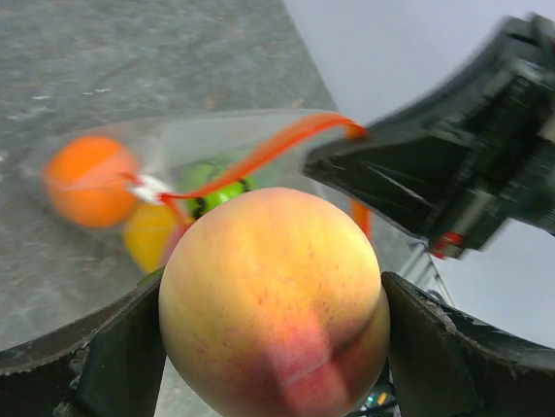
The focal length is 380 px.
<question>What does the orange near (85, 186) measure across, in centimetres?</question>
<answer>8.2</answer>
